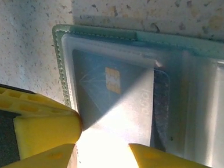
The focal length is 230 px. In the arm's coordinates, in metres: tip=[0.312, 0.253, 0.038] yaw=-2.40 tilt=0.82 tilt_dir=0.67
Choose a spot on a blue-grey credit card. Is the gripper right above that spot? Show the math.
Blue-grey credit card: at (106, 86)
Where the gripper would land: (129, 135)
Offset right in the picture ≈ -0.012 m
Offset up in the picture ≈ 0.021 m
Picture right, in the arm's axes = (cos(yaw), sin(yaw)) = (cos(-2.40), sin(-2.40)) = (-0.737, -0.675)
Picture up, in the arm's axes = (-sin(yaw), cos(yaw)) = (0.675, -0.737)
Move = offset right · picture right + offset up · picture up = -0.012 · (-0.737, -0.675) + 0.021 · (0.675, -0.737) = (0.023, -0.007) m
Goal = tip + move = (0.312, 0.253) + (0.023, -0.007) = (0.335, 0.246) m
Length of the move = √(0.023² + (-0.007)²) = 0.024 m
Lined up (within 0.02 m)? 0.024 ≥ 0.02, so no
